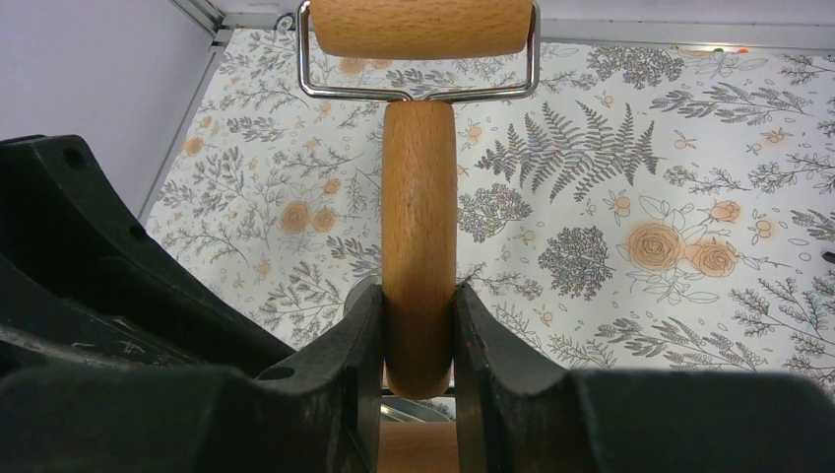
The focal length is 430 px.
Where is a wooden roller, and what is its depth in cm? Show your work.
Pixel: (366, 29)
Endpoints: (315, 30), (528, 30)
Span in the image = 528 - 315 = 213 px
Physical span ≈ 5.6 cm
Distance from the camera = focal length · physical span / span in the image = 430 · 5.6 / 213 = 11.3 cm
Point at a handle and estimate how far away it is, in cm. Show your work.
Pixel: (418, 132)
Endpoints: (419, 101), (419, 398)
Span in the image = 398 - 101 = 297 px
Physical span ≈ 8.9 cm
Distance from the camera = focal length · physical span / span in the image = 430 · 8.9 / 297 = 12.9 cm
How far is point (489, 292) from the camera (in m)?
0.38
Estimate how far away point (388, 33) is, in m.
0.11
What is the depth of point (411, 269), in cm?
12.5
